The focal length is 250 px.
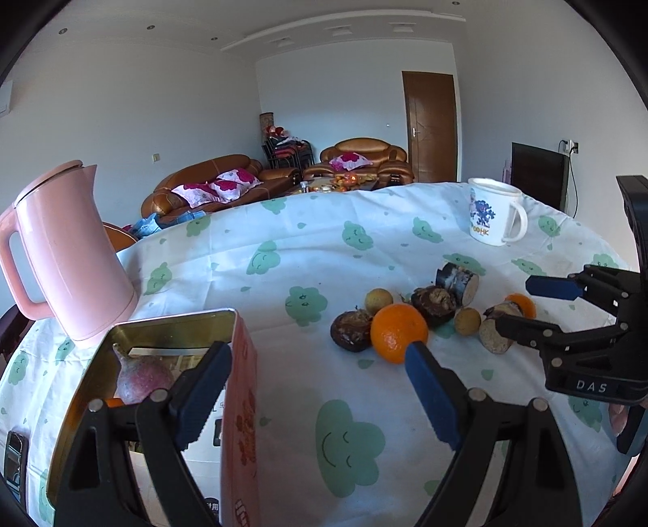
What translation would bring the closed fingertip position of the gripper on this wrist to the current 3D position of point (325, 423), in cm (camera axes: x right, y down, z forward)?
(0.6, 6.3, 1.5)

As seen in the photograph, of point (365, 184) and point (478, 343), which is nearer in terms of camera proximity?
point (478, 343)

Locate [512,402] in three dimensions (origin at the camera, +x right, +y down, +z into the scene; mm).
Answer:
(148, 94, 125)

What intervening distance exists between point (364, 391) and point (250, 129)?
14.729ft

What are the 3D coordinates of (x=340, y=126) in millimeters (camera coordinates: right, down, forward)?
(401, -2552, 3635)

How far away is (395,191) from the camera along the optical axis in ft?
1.378

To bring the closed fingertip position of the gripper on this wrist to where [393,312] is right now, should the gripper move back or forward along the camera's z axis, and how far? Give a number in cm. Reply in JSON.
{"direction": "forward", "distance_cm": 4.7}

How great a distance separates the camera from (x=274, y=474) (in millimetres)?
116

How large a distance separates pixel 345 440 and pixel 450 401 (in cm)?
9.7

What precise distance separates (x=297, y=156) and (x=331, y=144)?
71.0 cm

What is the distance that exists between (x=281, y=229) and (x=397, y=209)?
19.8cm

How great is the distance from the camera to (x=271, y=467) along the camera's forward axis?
0.121 meters

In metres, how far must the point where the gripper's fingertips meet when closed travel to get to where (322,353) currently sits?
0.076

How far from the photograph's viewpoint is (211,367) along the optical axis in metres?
0.086

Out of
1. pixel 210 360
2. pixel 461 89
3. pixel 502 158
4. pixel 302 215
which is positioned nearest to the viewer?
pixel 210 360

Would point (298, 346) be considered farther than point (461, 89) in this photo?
No

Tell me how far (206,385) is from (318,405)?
0.103 m

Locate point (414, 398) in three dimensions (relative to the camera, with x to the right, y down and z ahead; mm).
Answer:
(69, 86, 152)

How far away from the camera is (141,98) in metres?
1.656

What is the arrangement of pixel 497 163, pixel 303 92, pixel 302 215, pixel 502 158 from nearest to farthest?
pixel 302 215 < pixel 502 158 < pixel 497 163 < pixel 303 92

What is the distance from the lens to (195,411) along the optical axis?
6.8cm

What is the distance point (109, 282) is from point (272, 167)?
4.046m

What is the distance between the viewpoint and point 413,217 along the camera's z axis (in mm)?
391

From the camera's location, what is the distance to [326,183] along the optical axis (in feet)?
7.048

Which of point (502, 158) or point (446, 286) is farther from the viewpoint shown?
point (502, 158)

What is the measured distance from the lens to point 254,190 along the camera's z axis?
8.682 feet

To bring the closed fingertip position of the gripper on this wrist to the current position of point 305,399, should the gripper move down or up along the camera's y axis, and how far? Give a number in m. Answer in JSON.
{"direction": "down", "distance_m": 0.054}
